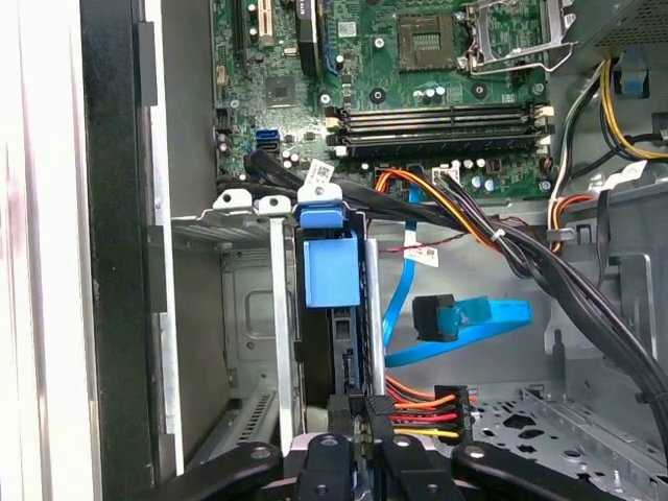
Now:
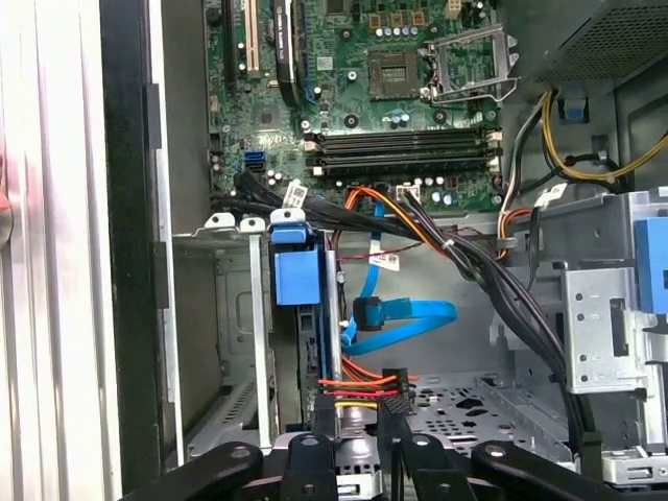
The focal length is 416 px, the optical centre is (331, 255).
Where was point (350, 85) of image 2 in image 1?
[376, 54]
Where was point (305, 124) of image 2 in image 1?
[325, 99]
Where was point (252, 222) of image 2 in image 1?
[273, 202]
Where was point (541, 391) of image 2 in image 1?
[599, 407]
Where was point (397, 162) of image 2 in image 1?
[432, 141]
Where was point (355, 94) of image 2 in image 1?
[382, 65]
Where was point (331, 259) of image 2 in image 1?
[372, 249]
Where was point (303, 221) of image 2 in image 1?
[339, 200]
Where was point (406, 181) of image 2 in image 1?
[442, 163]
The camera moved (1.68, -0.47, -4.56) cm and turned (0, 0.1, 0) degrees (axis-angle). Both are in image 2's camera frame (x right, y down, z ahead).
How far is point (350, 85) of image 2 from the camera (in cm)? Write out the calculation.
In image 1: (376, 54)
Lens distortion: small
Corrected for the turn = (376, 54) rotated by (0, -0.1, 0) degrees = (375, 54)
Parallax in y = 54 − 85 = -31 px
Pixels from centre = 54 − 255 = -201 px
Depth = (focal length × move down − pixels from centre × move ahead) / parallax = (416 × (-0.47) − (-201) × (-4.56)) / (-31) = (-195.52 − 916.56) / (-31) = -1112.08 / (-31) = 35.9 cm
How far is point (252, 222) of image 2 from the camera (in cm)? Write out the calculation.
In image 1: (273, 202)
Lens distortion: small
Corrected for the turn = (273, 202) rotated by (0, -0.1, 0) degrees = (272, 202)
Parallax in x = 272 − 252 = 20 px
Pixels from centre = 272 − 331 = -59 px
Depth = (focal length × move right − pixels from centre × move ahead) / parallax = (416 × 1.68 − (-59) × (-4.56)) / 20 = (698.88 − 269.04) / 20 = 429.84 / 20 = 21.5 cm
